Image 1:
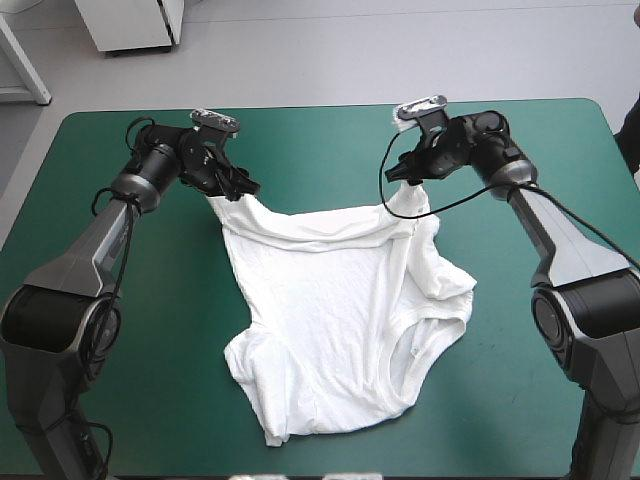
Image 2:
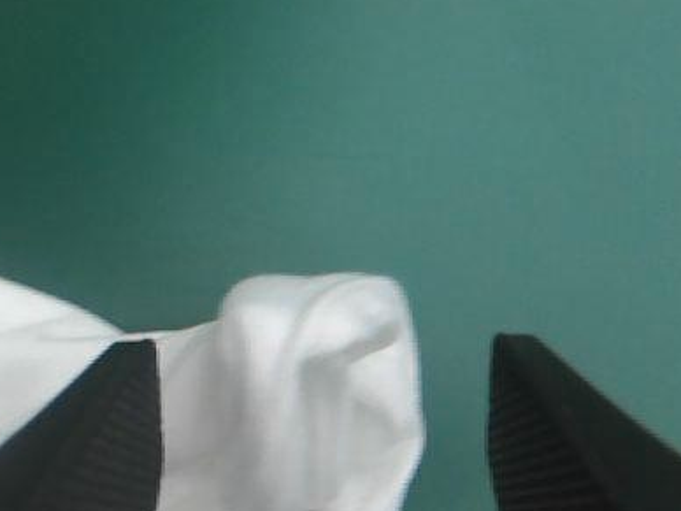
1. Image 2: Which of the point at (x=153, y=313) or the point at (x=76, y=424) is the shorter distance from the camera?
The point at (x=76, y=424)
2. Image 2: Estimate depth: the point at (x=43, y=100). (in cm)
22.3 cm
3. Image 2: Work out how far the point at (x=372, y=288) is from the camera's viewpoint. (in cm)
22.0 cm
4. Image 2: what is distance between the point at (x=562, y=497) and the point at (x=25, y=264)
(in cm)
16.3 cm
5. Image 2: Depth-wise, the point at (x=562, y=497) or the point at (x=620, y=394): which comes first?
The point at (x=562, y=497)
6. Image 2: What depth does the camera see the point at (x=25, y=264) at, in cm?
21.9 cm
